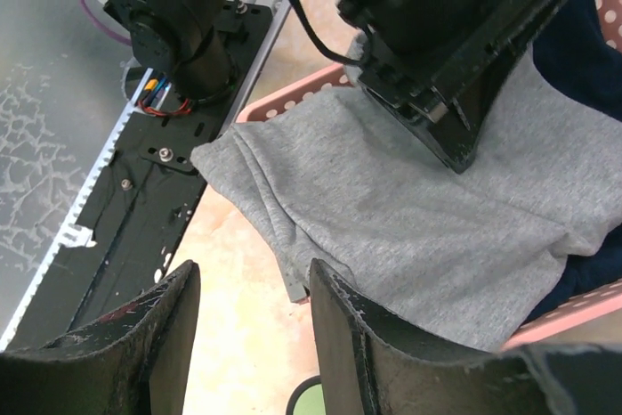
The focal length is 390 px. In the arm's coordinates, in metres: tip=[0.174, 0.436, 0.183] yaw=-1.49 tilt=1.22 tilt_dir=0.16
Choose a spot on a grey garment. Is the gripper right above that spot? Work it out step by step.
Grey garment: at (422, 215)
Where the gripper would land: (304, 311)
Error right in the picture ~ 0.082 m
Error up in the picture ~ 0.049 m
Picture right, in the arm's axes = (cos(yaw), sin(yaw)) = (cos(-1.49), sin(-1.49)) = (0.081, -0.997)
Picture up, in the arm's axes = (-sin(yaw), cos(yaw)) = (0.997, 0.081)
Move = error right * picture right + error up * picture up = 0.082 * (0.081, -0.997) + 0.049 * (0.997, 0.081) = (0.055, -0.078) m
Goal = tip + move = (0.174, 0.436) + (0.055, -0.078) = (0.229, 0.358) m
Distance to move = sqrt(0.055**2 + (-0.078)**2) = 0.095 m
Lined up (within 0.02 m)? 0.095 >= 0.02, so no
